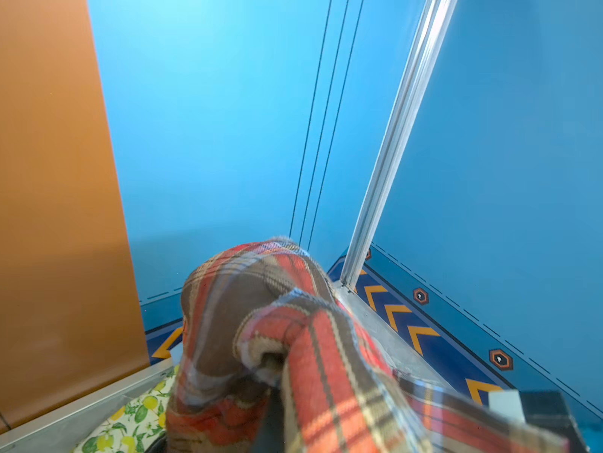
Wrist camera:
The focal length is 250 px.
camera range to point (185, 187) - 41 centimetres
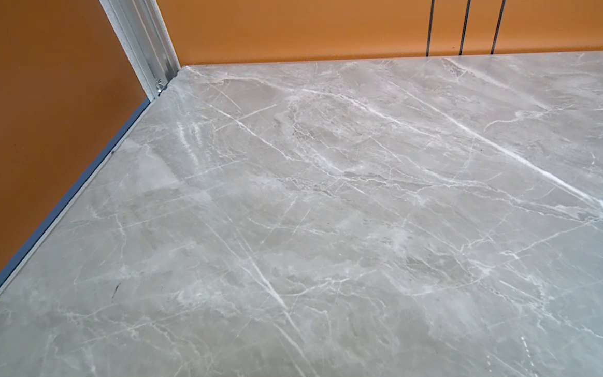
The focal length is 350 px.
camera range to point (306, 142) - 31 centimetres
